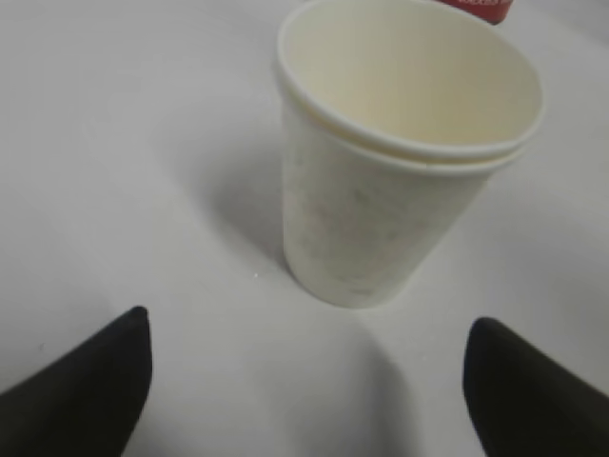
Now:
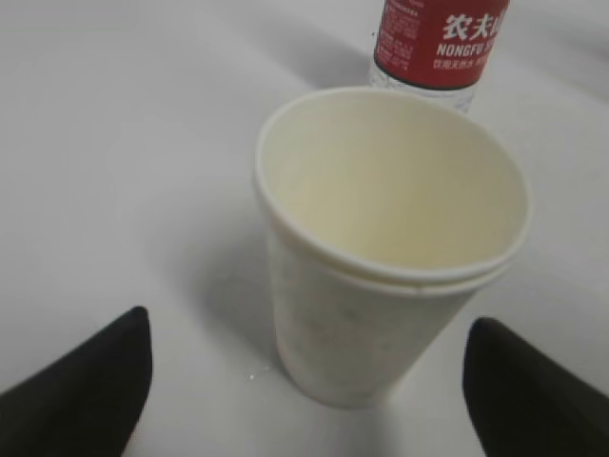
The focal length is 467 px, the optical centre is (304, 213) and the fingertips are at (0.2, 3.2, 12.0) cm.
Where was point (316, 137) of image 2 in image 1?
[335, 31]
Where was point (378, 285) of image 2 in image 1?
[392, 159]
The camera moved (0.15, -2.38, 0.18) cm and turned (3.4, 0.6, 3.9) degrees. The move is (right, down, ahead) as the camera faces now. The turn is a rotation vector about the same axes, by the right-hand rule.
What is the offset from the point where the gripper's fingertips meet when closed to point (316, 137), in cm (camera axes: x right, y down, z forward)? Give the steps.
Match in image 1: (335, 31)
Lens distortion: small
With the camera's turn undone = (335, 31) rotated by (-3.4, -0.6, -3.9) degrees = (318, 61)
Parallax in y = 61 - 137 = -76 px
Pixels from centre = 61 - 213 = -152 px
Depth = (focal length * move down - pixels from centre * move ahead) / parallax = (467 * (-2.38) - (-152) * 0.18) / (-76) = (-1111.46 - (-27.36)) / (-76) = -1084.1 / (-76) = 14.3 cm
Right of the camera = (x - centre x) * depth / focal length = (316 - 304) * 14.3 / 467 = 0.4 cm
Down from the camera = (y - centre y) * depth / focal length = (137 - 213) * 14.3 / 467 = -2.3 cm
Offset = (right, down, depth) - fingertips = (0.4, -2.3, 14.3) - (0.2, 3.2, 12.0) = (0.2, -5.5, 2.3) cm
Is that point where the fingertips would close? no
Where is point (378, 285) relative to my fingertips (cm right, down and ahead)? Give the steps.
Match in image 1: (392, 159)
Lens distortion: small
With the camera's turn undone = (392, 159) rotated by (-3.4, -0.6, -3.9) degrees = (384, 181)
Parallax in y = 181 - 285 = -104 px
Pixels from centre = 181 - 213 = -32 px
Depth = (focal length * move down - pixels from centre * move ahead) / parallax = (467 * (-2.38) - (-32) * 0.18) / (-104) = (-1111.46 - (-5.76)) / (-104) = -1105.7 / (-104) = 10.6 cm
Right of the camera = (x - centre x) * depth / focal length = (378 - 304) * 10.6 / 467 = 1.7 cm
Down from the camera = (y - centre y) * depth / focal length = (285 - 213) * 10.6 / 467 = 1.6 cm
Offset = (right, down, depth) - fingertips = (1.7, 1.6, 10.6) - (0.2, 3.2, 12.0) = (1.5, -1.6, -1.4) cm
Is that point where the fingertips would close? no
